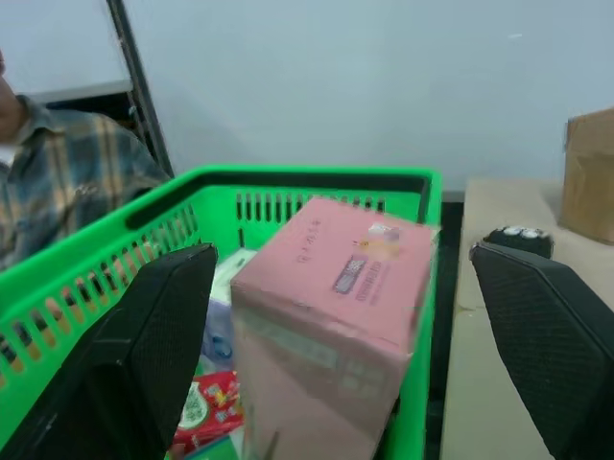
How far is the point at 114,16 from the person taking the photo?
0.849 metres

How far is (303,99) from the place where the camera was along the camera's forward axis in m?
0.800

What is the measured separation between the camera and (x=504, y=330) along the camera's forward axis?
0.086m

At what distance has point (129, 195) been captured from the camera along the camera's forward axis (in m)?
0.815

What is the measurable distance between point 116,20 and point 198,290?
995 millimetres

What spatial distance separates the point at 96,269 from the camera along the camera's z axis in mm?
312

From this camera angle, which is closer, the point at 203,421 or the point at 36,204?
the point at 203,421

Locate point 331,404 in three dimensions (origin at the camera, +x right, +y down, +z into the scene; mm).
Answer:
(8, 62, 132)

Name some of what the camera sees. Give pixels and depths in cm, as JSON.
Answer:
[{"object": "long pink box", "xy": [332, 316], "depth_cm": 12.2}]

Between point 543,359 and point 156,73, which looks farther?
point 156,73

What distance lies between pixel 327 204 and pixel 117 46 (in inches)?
36.18

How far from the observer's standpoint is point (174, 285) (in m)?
0.074

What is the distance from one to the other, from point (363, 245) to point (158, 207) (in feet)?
0.919

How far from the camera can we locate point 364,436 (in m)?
0.131

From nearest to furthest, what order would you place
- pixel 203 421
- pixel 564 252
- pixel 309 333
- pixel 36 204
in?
pixel 309 333
pixel 203 421
pixel 564 252
pixel 36 204

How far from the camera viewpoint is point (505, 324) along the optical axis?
8.6 cm

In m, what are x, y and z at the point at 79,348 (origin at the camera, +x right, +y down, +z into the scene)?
(-0.037, 0.019, 0.061)
